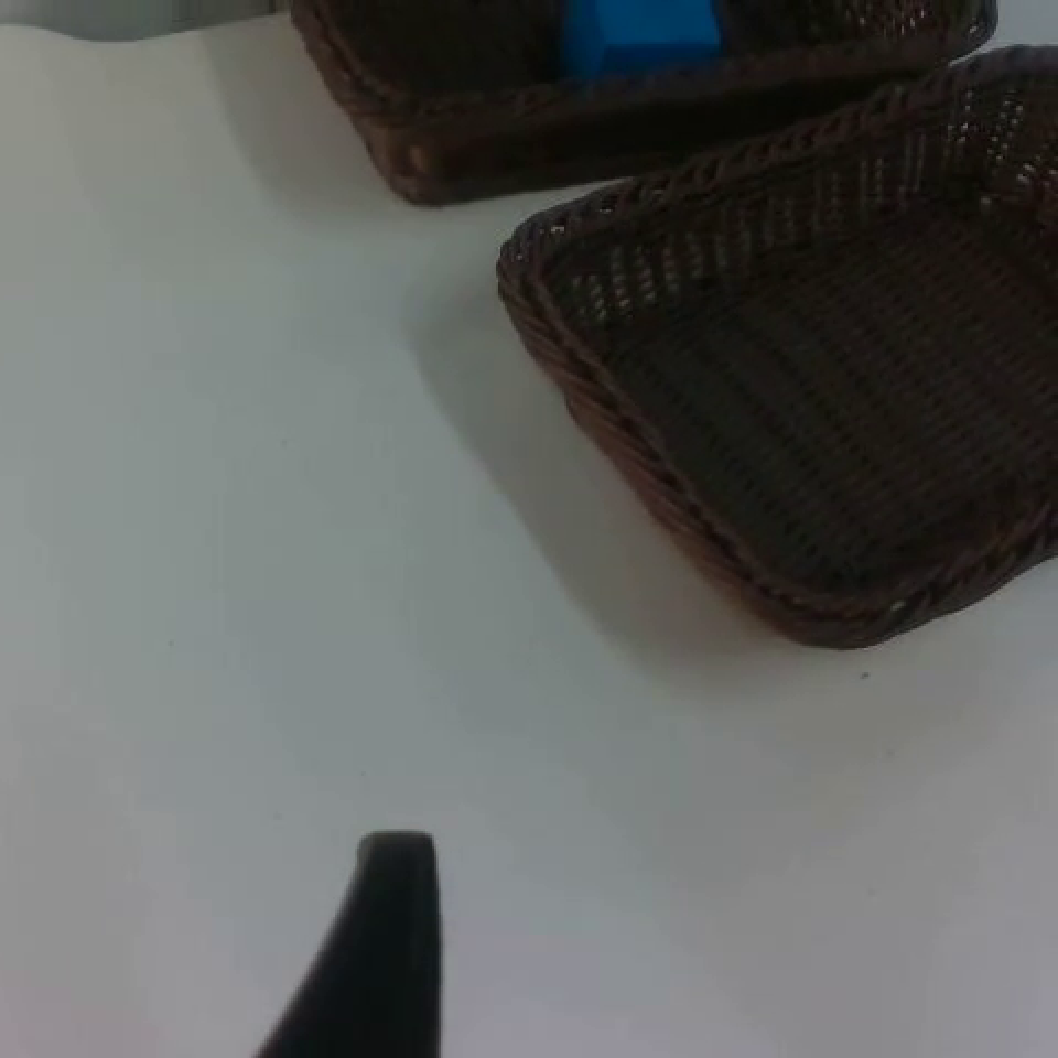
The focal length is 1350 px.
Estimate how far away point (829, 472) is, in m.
0.497
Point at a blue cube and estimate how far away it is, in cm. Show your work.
Pixel: (642, 34)
Edges: (563, 41), (719, 41)
Size in pixels = 719 - 563 = 156 px
Actual size ≈ 6.5 cm
Distance = focal length · actual size / size in pixels = 1350 · 6.5 / 156 = 56.2 cm
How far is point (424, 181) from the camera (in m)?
0.553
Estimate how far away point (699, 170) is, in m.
0.506
